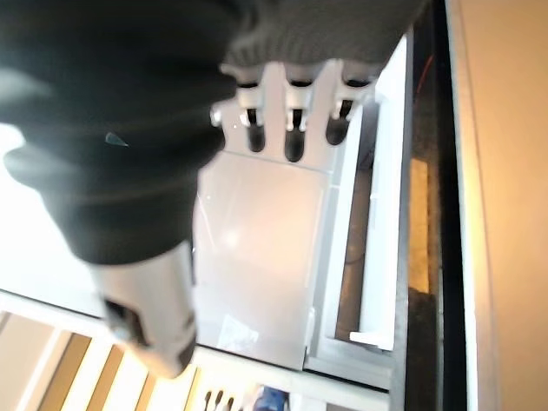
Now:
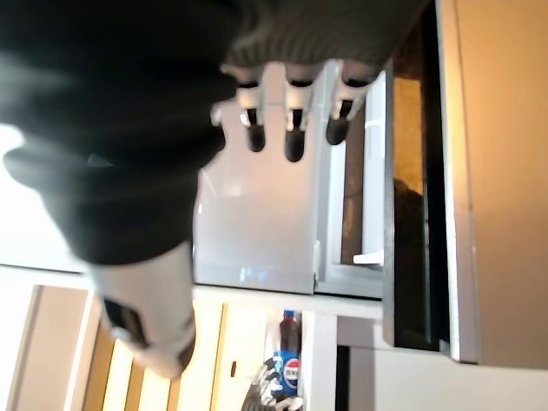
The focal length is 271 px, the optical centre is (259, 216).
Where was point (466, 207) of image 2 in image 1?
[489, 305]
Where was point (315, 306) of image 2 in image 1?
[303, 386]
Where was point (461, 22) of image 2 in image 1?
[480, 117]
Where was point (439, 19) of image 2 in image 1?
[458, 112]
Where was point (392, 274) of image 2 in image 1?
[402, 372]
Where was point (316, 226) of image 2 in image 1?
[313, 292]
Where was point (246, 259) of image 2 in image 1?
[233, 318]
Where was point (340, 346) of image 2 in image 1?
out of view
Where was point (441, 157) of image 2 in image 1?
[458, 245]
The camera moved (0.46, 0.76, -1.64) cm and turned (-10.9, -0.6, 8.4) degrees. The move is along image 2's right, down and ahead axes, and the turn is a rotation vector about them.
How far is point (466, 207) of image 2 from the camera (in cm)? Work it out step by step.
Same point in image 1: (489, 305)
Lens distortion: small
With the camera's turn undone = (489, 305) rotated by (10.9, 0.6, -8.4) degrees = (493, 218)
Parallax in x = 493 - 466 = 27 px
Pixels from centre = 493 - 259 = 234 px
Depth = (focal length × move right - pixels from centre × move ahead) / parallax = (271 × 0.46 - 234 × (-1.64)) / 27 = (124.66 - (-383.76)) / 27 = 508.42 / 27 = 18.8 cm
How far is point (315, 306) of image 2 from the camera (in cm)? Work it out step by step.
Same point in image 1: (303, 386)
Lens distortion: small
With the camera's turn undone = (303, 386) rotated by (10.9, 0.6, -8.4) degrees = (321, 314)
Parallax in y = 314 - 306 = 8 px, too small to triangulate
Depth ≈ 48.3 cm
